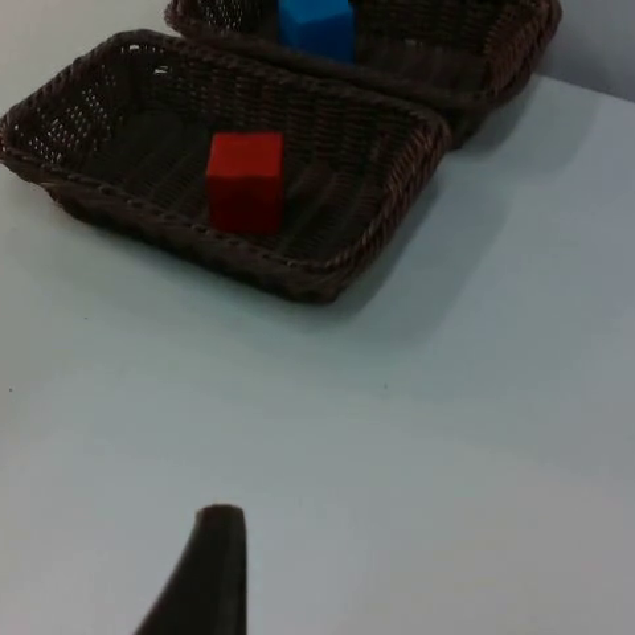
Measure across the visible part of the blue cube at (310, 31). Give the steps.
True size ≈ 6.0 cm
Endpoints: (281, 31), (353, 31)
Size in pixels = 353 − 281 = 72 px
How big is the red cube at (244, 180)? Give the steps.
True size ≈ 6.7 cm
Endpoints: (244, 134), (244, 232)
Size in pixels = 232 − 134 = 98 px
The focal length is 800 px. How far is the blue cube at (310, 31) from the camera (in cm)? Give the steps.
Distance from the camera = focal length × true size / size in pixels = 800 × 6.0 / 72 = 66.7 cm
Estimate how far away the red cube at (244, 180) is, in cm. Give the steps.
Distance from the camera = focal length × true size / size in pixels = 800 × 6.7 / 98 = 54.7 cm
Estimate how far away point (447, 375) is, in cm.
49.5
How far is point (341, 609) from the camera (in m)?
0.399
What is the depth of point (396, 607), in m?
0.399
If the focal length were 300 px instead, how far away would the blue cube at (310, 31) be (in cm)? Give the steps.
Distance from the camera = focal length × true size / size in pixels = 300 × 6.0 / 72 = 25.0 cm
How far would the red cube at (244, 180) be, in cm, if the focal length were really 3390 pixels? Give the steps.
Distance from the camera = focal length × true size / size in pixels = 3390 × 6.7 / 98 = 231.8 cm
